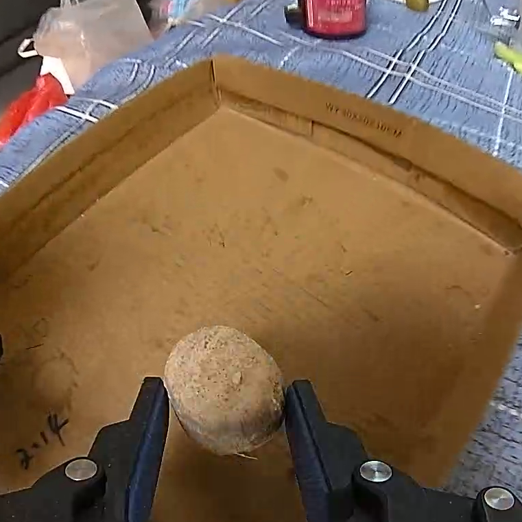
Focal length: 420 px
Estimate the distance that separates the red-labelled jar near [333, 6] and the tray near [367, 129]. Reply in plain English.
Estimated: 16.7 cm.
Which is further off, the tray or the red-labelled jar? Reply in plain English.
The more distant is the red-labelled jar.
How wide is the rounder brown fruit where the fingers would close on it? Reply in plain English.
It's about 3.0 cm across.
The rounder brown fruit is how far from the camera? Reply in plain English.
I'd say 10.4 cm.
